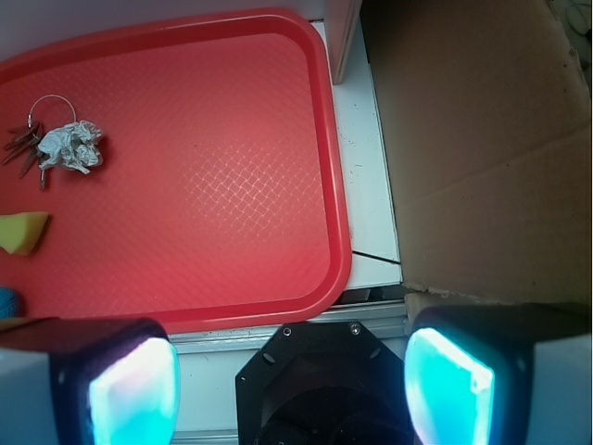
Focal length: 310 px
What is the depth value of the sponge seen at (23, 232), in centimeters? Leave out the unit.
26.3
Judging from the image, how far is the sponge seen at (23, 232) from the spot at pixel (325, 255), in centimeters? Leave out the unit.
27.9
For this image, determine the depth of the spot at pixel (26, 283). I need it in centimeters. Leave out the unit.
28.6
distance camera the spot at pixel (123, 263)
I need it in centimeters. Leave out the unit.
28.6
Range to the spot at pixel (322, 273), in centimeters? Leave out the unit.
28.2
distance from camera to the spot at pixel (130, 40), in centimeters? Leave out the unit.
30.0
